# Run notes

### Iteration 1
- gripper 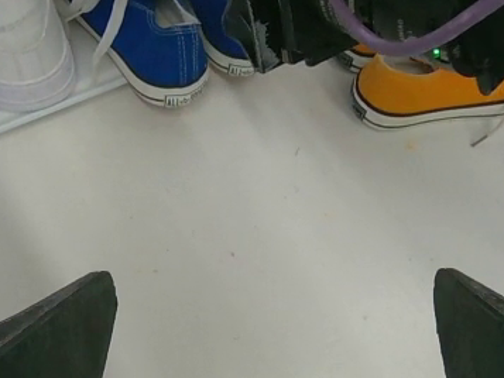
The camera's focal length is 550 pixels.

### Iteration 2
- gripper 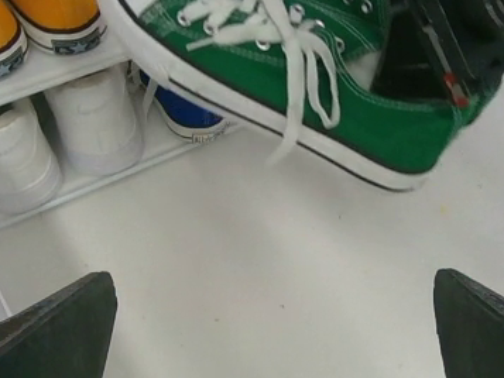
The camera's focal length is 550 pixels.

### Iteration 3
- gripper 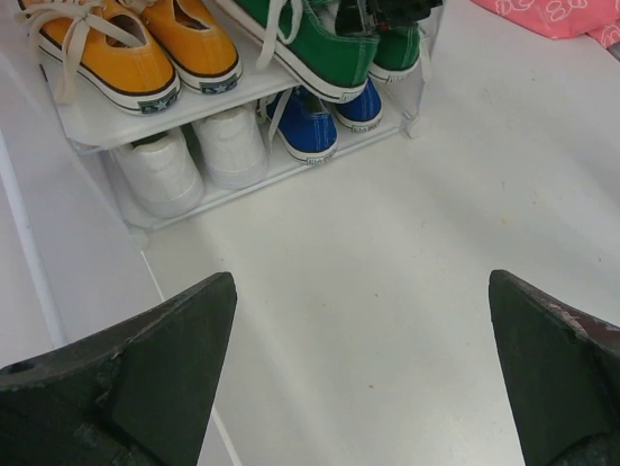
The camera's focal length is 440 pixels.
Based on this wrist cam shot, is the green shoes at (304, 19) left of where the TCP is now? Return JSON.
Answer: {"value": true}
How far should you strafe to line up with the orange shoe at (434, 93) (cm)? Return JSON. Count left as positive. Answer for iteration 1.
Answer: {"left_cm": -14.8}
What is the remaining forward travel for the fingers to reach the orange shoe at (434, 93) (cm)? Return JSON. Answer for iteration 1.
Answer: {"value_cm": 32.3}
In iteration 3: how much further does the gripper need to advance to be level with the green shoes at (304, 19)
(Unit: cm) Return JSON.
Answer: {"value_cm": 35.2}
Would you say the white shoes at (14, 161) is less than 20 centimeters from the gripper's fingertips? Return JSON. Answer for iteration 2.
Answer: {"value": false}
